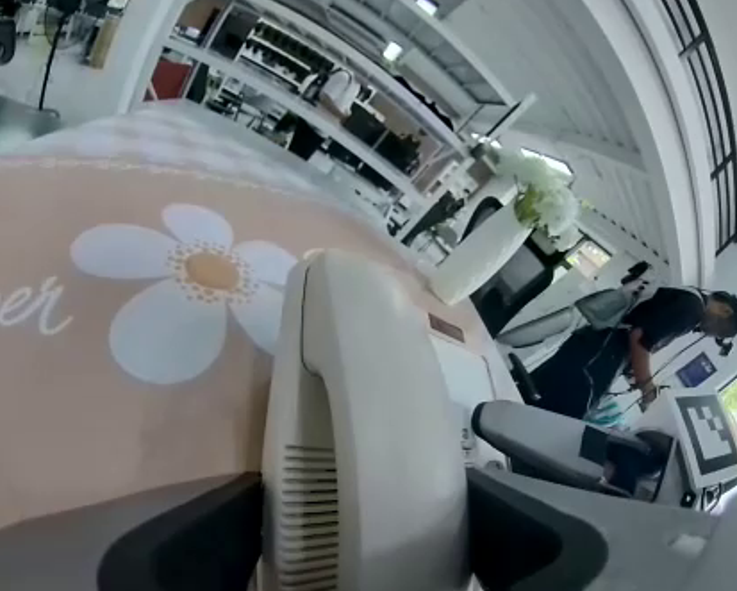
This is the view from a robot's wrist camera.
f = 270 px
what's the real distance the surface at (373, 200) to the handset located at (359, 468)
251.5 centimeters.
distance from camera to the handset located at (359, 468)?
6.4 centimeters.
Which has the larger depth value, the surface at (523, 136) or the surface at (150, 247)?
The surface at (523, 136).
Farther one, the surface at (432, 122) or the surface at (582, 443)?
The surface at (432, 122).
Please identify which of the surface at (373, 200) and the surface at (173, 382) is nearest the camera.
The surface at (173, 382).
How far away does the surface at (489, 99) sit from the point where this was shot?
157.3 centimeters.
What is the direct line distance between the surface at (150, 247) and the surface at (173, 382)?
10.6 centimeters.
